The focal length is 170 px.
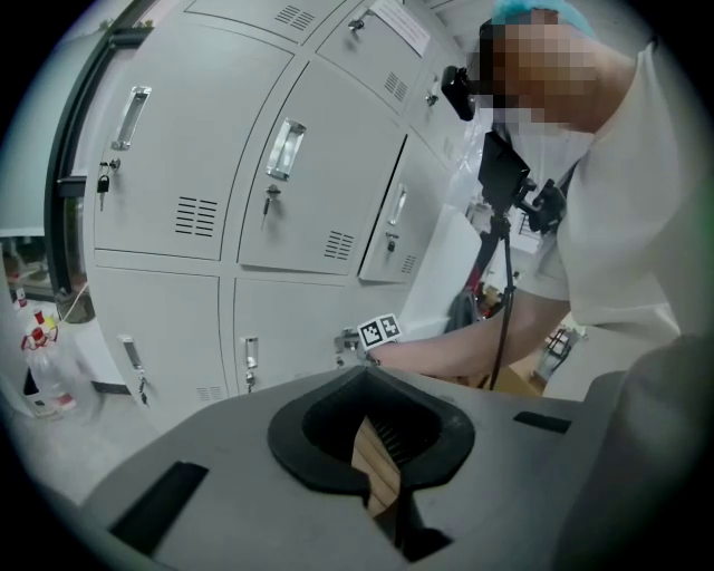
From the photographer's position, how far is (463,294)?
0.89 metres

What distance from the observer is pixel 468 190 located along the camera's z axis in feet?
2.65

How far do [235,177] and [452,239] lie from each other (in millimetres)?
710

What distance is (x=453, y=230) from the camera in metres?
0.61

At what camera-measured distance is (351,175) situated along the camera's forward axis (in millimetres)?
330

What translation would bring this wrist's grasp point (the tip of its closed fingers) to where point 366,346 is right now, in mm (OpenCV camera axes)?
(6, 101, 299)

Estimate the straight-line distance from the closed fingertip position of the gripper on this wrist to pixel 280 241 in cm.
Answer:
29.1

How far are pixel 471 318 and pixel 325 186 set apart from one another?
992mm

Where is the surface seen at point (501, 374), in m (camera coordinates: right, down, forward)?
(0.744, 0.473, 0.678)

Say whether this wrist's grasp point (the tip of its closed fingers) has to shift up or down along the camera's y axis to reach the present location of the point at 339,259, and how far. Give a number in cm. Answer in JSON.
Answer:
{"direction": "up", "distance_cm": 11.7}

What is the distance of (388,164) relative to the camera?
368 millimetres

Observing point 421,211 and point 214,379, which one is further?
point 421,211

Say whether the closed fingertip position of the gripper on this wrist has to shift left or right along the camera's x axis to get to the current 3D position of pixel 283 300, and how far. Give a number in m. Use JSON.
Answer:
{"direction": "left", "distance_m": 0.184}

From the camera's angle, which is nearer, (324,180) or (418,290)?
(324,180)

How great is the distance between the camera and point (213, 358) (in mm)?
306

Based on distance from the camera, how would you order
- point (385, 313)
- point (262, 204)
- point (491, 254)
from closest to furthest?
point (262, 204), point (385, 313), point (491, 254)

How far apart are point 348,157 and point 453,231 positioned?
501 millimetres

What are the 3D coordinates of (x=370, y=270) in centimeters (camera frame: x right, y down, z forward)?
(2.8, -4.1, 46.7)

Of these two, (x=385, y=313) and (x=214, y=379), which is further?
(x=385, y=313)

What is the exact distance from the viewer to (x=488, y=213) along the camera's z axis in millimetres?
1124

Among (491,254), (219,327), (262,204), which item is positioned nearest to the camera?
(262,204)

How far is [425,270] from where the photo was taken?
638 mm

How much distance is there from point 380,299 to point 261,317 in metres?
0.38

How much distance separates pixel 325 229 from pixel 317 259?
0.229ft

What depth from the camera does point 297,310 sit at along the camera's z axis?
15.74 inches

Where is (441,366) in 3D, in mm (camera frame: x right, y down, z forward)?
(164, 166, 306)

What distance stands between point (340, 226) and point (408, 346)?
1.039ft
